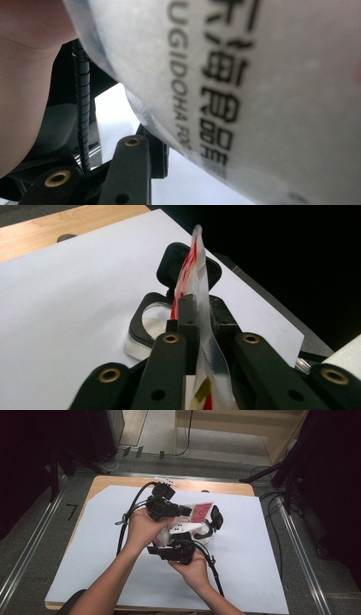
So how far away from us is the spot at pixel (x=97, y=232) in this picture?
Roughly 38.3 cm
The spot at pixel (x=151, y=219) vs the spot at pixel (x=210, y=260): how much deeper into the scene is the first?
Roughly 25.6 cm
How far is the spot at pixel (x=97, y=232) from the spot at pixel (x=210, y=260)?
Roughly 28.9 cm
Estimate how far from the lens the spot at pixel (x=161, y=312) is.
Roughly 34.4 cm
Is the spot at pixel (x=131, y=350) in excess of 60 cm from the lens? (yes/no)
No
How far is the spot at pixel (x=151, y=219) away from the spot at pixel (x=99, y=266)?
Roughly 20.4 cm
Pick the farther one: the spot at pixel (x=26, y=293) or the spot at pixel (x=99, y=266).
The spot at pixel (x=99, y=266)
